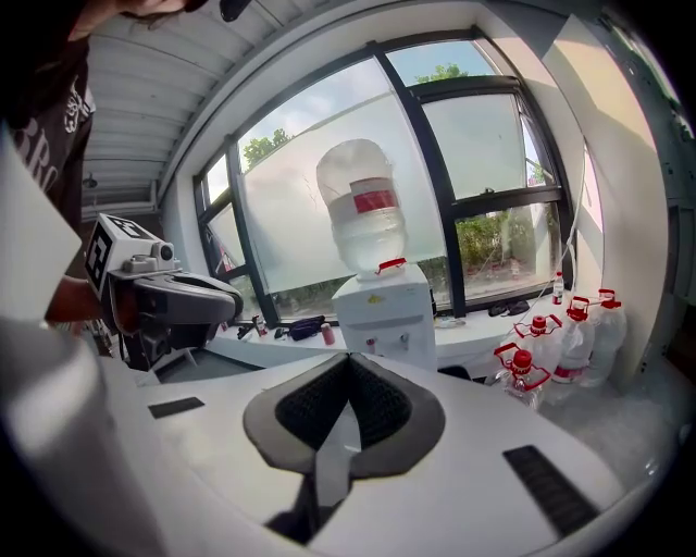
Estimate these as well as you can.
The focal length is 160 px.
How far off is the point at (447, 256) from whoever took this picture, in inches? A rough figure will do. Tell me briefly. About 36 in from the camera.
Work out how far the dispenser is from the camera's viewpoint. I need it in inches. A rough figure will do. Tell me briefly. Looks like 19 in.
